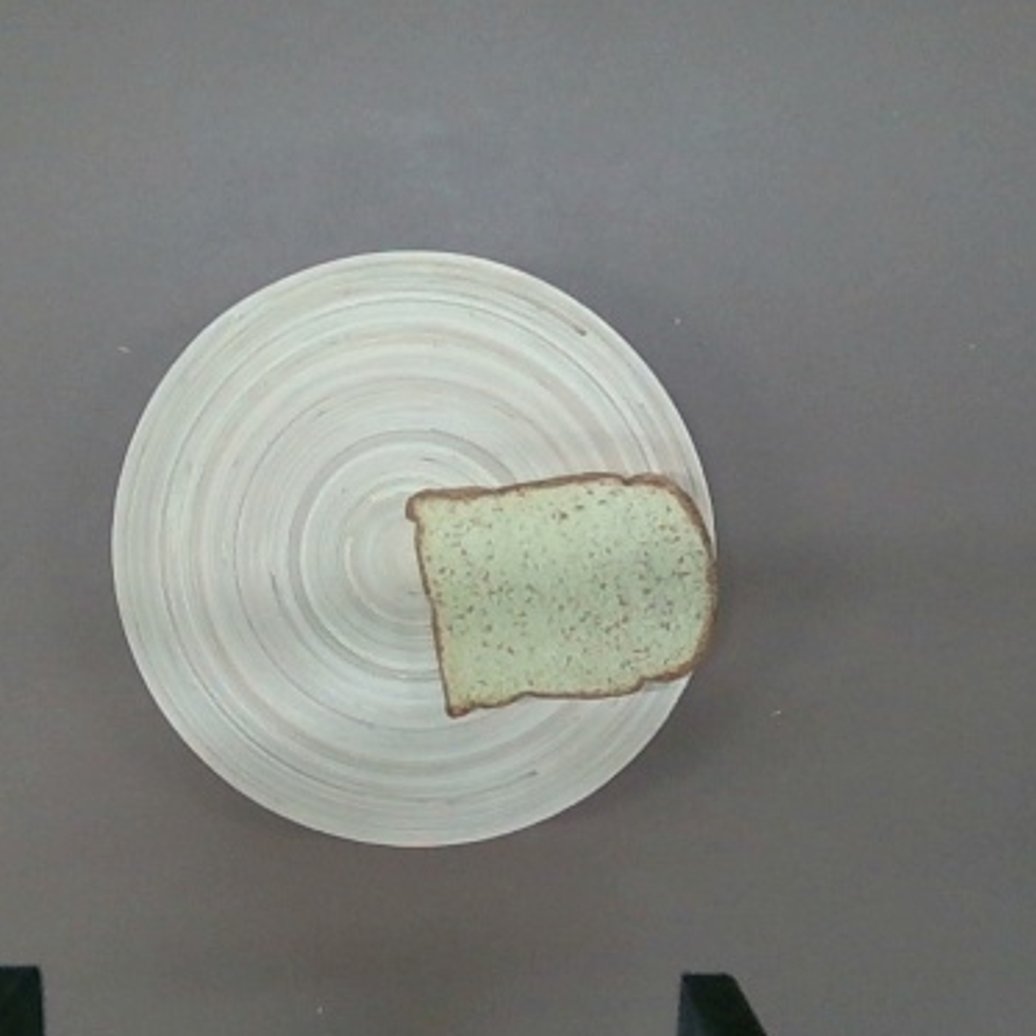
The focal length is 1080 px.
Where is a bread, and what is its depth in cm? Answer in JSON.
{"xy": [565, 590], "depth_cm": 52.4}
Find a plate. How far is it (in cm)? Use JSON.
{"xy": [273, 548], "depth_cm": 55.7}
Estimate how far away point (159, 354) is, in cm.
55.4
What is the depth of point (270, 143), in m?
0.528
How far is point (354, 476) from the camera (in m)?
0.550
